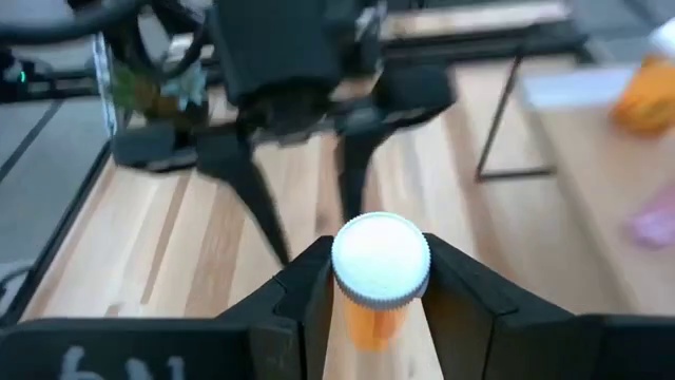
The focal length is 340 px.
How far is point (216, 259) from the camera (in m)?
0.39
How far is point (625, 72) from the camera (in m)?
0.28
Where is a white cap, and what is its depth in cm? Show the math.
Location: (381, 254)
Endpoints: (331, 260), (430, 260)
Size in the image = 430 - 331 = 99 px
Physical size ≈ 2.6 cm
Distance = focal length · physical size / size in the image = 340 · 2.6 / 99 = 8.9 cm
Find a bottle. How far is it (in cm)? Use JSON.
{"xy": [643, 112], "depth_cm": 23.6}
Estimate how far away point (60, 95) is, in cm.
60.7
